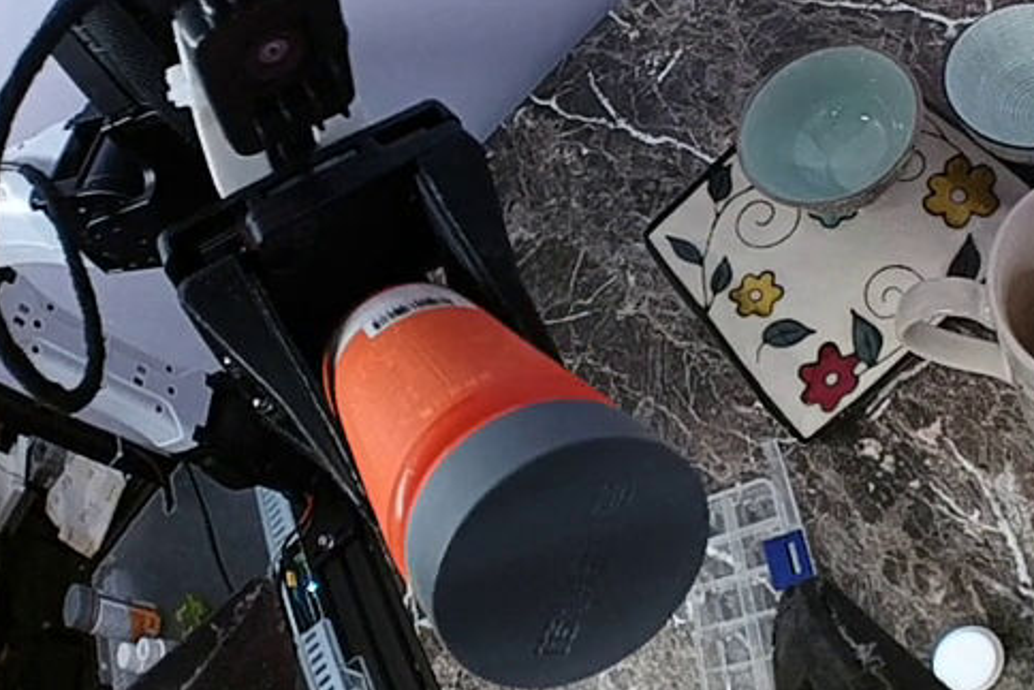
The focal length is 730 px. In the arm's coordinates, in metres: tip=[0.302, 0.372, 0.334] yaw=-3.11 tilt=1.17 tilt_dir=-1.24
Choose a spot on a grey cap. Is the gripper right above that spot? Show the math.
Grey cap: at (560, 526)
Going straight down, the gripper lands at: (625, 636)
Error right in the picture ≈ 0.002 m
Error up in the picture ≈ 0.016 m
Picture right, in the arm's axes = (cos(yaw), sin(yaw)) = (cos(-3.11), sin(-3.11)) = (-1.000, -0.032)
Picture up, in the arm's axes = (-sin(yaw), cos(yaw)) = (0.032, -1.000)
Move = error right × picture right + error up × picture up = 0.002 × (-1.000, -0.032) + 0.016 × (0.032, -1.000) = (-0.001, -0.016) m
Target = tip + move = (0.302, 0.372) + (-0.001, -0.016) = (0.301, 0.356) m
Length of the move = √((-0.001)² + (-0.016)²) = 0.016 m
Lined up (within 0.02 m)? 0.016 < 0.02, so yes
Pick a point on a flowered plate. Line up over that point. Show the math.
Flowered plate: at (797, 291)
Going straight down, the gripper lands at: (625, 636)
Error right in the picture ≈ -0.016 m (measured in the arm's xy plane; from this camera angle, the point appears right of the landing spot)
Error up in the picture ≈ 0.227 m
Picture right, in the arm's axes = (cos(yaw), sin(yaw)) = (cos(-3.11), sin(-3.11)) = (-1.000, -0.032)
Picture up, in the arm's axes = (-sin(yaw), cos(yaw)) = (0.032, -1.000)
Move = error right × picture right + error up × picture up = -0.016 × (-1.000, -0.032) + 0.227 × (0.032, -1.000) = (0.023, -0.226) m
Target = tip + move = (0.302, 0.372) + (0.023, -0.226) = (0.325, 0.146) m
Length of the move = √(0.023² + (-0.226)²) = 0.227 m
Already lined up (within 0.02 m)? 0.227 ≥ 0.02, so no
